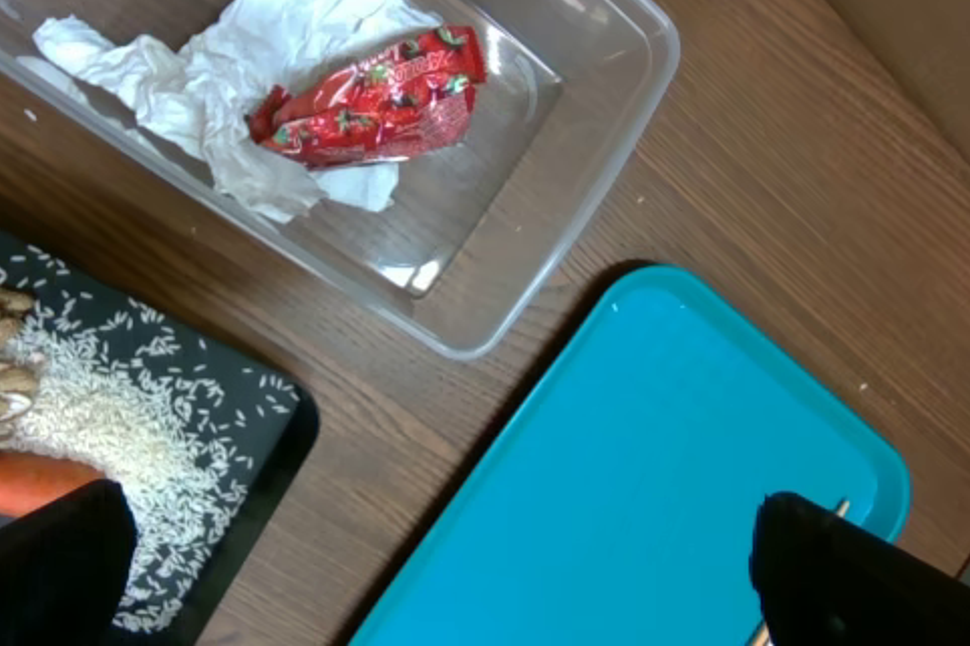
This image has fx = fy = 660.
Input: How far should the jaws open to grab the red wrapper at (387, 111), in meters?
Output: 0.048 m wide.
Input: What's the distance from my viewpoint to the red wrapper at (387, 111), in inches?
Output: Looks like 12.1 in.
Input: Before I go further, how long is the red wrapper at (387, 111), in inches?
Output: Probably 4.4 in.
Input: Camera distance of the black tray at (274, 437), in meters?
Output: 0.368 m, roughly.
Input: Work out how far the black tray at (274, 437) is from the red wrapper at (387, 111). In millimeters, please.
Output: Roughly 191 mm.
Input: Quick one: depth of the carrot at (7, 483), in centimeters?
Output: Looks like 32.0 cm.
